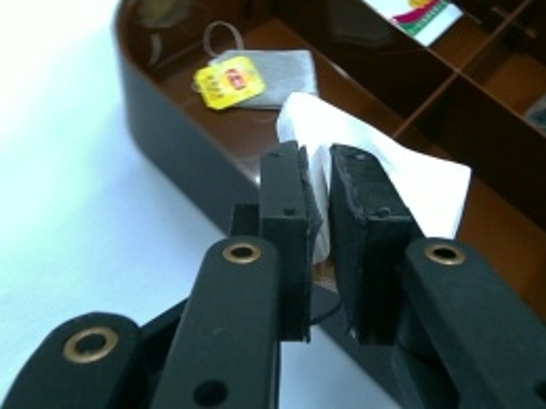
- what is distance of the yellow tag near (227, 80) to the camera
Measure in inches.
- 9.7 inches.
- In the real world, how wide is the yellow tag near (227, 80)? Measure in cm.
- Roughly 3.3 centimeters.
